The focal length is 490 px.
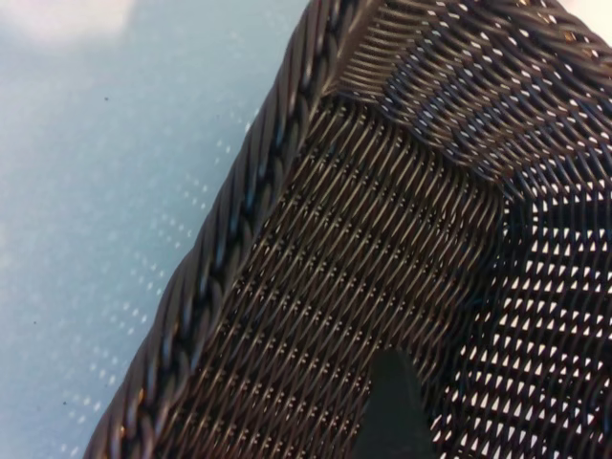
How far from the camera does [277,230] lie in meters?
0.165

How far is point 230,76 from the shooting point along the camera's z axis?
6.74 inches

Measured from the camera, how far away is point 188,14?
0.552 feet

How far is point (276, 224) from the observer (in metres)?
0.165
